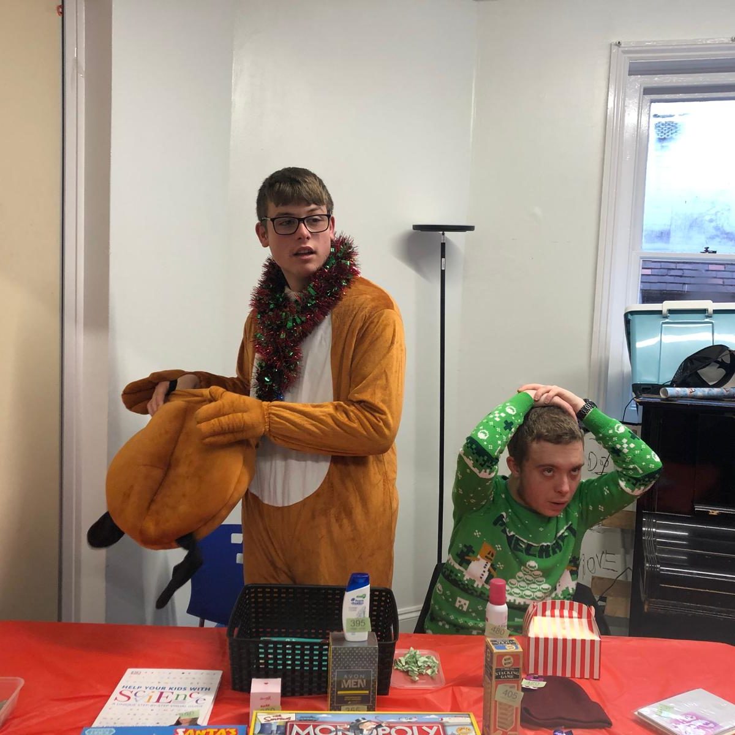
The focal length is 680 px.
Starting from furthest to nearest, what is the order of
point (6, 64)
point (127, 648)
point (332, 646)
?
point (6, 64) → point (127, 648) → point (332, 646)

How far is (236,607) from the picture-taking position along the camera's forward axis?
1304 millimetres

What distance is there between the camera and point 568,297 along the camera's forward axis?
9.14 feet

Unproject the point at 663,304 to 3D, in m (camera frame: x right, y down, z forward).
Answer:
(1.10, -0.23, 2.53)

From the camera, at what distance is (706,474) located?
2.11 m

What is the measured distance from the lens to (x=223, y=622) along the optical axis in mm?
2184

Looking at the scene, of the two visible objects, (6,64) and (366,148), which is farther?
(366,148)

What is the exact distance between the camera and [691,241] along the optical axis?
2.84 metres

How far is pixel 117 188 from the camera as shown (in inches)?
83.0

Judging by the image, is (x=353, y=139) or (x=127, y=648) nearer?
(x=127, y=648)

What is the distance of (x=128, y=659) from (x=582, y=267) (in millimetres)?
2195

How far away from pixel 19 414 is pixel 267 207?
96 centimetres

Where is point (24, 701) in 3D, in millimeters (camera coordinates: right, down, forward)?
(-584, 568, 1162)

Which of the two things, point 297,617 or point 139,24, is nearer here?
point 297,617

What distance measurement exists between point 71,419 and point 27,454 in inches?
7.9

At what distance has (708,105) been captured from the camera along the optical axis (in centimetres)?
282

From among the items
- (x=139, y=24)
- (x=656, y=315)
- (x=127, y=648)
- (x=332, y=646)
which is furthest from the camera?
(x=656, y=315)

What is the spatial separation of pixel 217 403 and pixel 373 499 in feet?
1.42

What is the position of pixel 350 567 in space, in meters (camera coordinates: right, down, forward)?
(-0.04, 0.46, 1.58)

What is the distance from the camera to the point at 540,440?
166 cm

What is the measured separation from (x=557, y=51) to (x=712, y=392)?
1.50 m

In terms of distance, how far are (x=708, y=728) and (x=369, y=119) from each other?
7.63ft

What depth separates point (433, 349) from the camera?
2.87m
